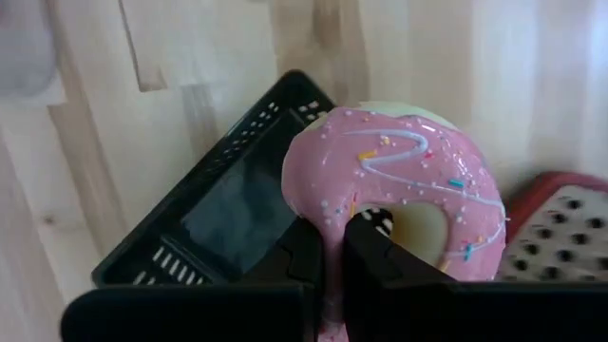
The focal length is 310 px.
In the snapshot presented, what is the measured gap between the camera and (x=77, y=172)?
0.20 meters

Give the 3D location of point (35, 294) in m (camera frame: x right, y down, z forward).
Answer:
(-0.186, 0.088, 0.212)

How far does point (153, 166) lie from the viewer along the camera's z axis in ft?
0.66

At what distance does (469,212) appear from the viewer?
0.296ft

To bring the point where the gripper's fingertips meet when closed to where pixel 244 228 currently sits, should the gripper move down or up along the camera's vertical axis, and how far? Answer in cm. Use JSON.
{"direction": "down", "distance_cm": 2.3}

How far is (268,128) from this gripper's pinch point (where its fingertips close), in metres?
0.10

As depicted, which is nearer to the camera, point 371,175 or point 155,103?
point 371,175

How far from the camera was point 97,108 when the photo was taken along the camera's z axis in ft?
0.63

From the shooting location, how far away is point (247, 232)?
0.21 meters

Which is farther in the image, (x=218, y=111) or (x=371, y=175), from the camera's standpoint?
(x=218, y=111)

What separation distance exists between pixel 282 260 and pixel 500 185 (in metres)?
0.22

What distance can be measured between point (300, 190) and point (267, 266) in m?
0.03

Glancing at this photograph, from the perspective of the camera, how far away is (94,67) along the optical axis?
0.612 ft

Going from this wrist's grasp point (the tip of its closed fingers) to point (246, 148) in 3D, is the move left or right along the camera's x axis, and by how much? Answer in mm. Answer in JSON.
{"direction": "left", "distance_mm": 47}

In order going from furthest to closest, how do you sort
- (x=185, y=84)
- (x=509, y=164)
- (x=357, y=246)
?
(x=509, y=164) > (x=185, y=84) > (x=357, y=246)

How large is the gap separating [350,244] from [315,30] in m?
0.16

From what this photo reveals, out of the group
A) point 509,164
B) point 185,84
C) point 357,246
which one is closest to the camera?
point 357,246

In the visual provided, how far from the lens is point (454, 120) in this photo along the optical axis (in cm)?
21.6

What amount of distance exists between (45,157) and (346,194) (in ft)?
0.68

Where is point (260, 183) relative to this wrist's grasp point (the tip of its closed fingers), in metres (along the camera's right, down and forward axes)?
(-0.039, -0.008, 0.097)

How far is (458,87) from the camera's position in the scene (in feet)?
0.69

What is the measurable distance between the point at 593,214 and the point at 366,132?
18.6 centimetres

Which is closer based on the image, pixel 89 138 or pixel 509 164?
pixel 89 138

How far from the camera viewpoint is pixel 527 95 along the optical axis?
0.712 ft

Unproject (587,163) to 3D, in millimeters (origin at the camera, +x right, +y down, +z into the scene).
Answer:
(218, -3, 233)

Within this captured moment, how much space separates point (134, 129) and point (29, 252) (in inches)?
4.41

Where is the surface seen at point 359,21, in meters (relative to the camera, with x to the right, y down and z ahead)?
(0.036, -0.094, 0.196)
